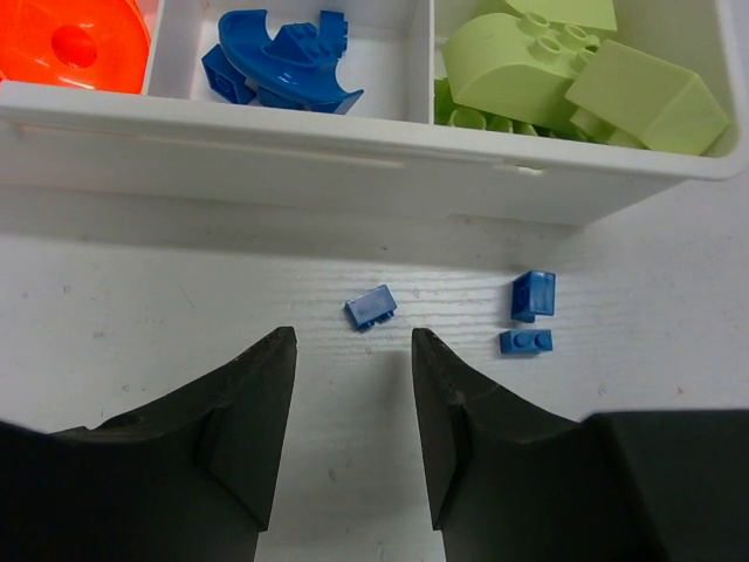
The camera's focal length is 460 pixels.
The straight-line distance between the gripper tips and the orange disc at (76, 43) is 5.4in.
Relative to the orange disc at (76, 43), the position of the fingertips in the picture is lower.
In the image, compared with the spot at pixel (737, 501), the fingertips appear higher.
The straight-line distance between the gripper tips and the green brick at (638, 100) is 4.2in.
